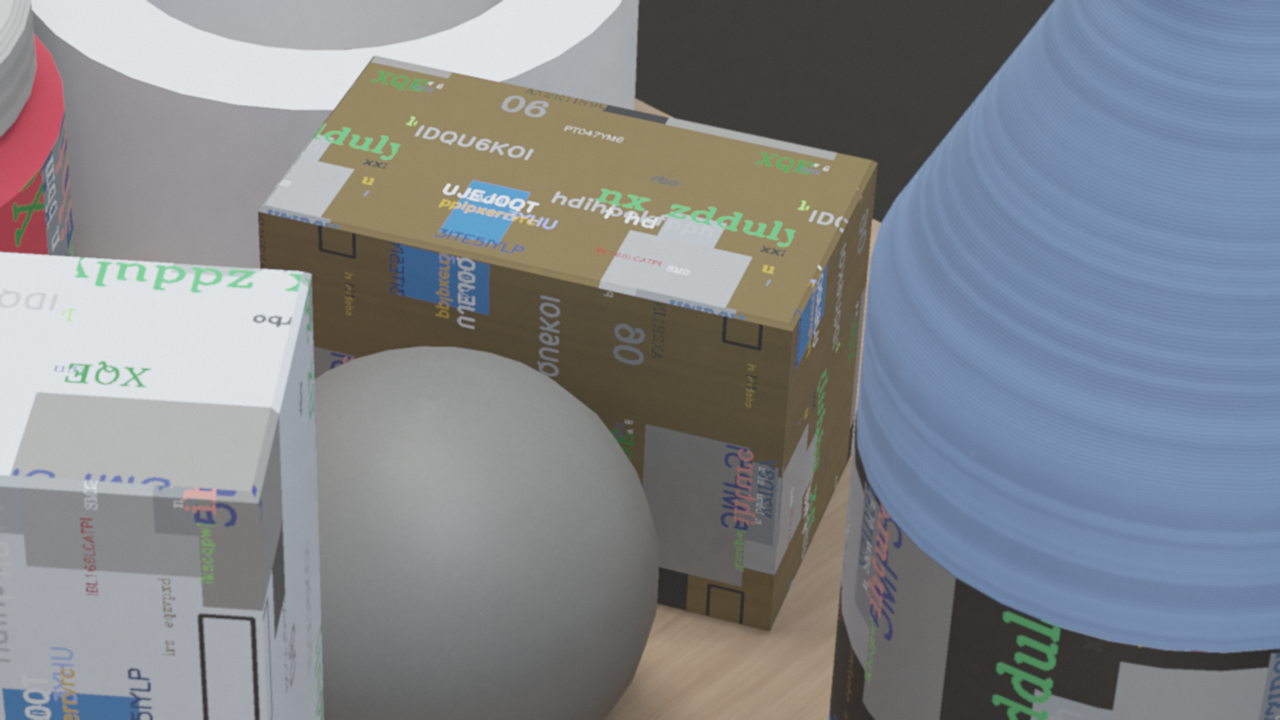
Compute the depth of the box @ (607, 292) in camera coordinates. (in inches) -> 21.1 inches.
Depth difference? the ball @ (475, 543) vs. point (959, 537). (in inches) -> 4.5 inches, approximately.
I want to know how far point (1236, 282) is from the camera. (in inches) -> Close to 14.0 inches.
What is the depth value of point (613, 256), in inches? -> Somewhere near 21.3 inches.
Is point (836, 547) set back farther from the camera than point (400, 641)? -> Yes
